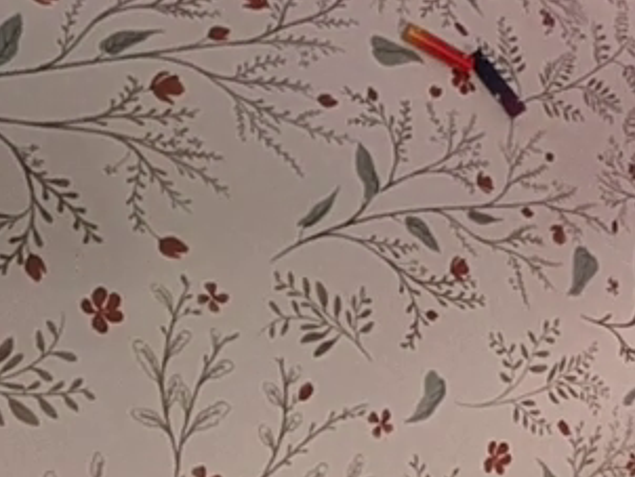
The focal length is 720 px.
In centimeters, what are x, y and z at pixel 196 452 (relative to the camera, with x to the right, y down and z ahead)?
(-4.5, 8.4, 26.9)

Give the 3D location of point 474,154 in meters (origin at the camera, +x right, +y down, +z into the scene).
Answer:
(0.084, -0.043, 0.378)

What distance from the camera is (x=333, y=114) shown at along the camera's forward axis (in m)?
0.34

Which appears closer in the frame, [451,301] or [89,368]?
[89,368]

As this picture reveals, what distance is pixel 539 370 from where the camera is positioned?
1.170 feet

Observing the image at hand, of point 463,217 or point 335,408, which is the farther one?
point 463,217

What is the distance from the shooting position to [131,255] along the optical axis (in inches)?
11.04

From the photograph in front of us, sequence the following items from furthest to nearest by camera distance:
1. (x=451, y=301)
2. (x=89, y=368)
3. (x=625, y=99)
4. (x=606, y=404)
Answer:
(x=625, y=99), (x=606, y=404), (x=451, y=301), (x=89, y=368)

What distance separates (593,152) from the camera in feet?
1.40

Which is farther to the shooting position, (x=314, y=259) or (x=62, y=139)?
(x=314, y=259)

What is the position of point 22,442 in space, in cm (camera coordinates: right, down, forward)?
(-10.5, 7.7, 24.0)

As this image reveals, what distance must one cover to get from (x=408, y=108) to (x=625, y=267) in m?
0.17

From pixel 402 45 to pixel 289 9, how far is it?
67mm

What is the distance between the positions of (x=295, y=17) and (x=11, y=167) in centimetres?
16.4

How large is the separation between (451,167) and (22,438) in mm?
243

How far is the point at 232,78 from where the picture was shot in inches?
12.82

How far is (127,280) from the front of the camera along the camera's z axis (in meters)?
0.28

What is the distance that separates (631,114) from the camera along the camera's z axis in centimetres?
45.9

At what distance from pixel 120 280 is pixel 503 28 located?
28.4 cm

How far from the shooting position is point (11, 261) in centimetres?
25.8

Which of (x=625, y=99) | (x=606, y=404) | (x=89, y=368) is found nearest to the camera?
(x=89, y=368)

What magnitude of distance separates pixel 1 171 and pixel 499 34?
30.1 cm

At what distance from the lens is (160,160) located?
298 mm
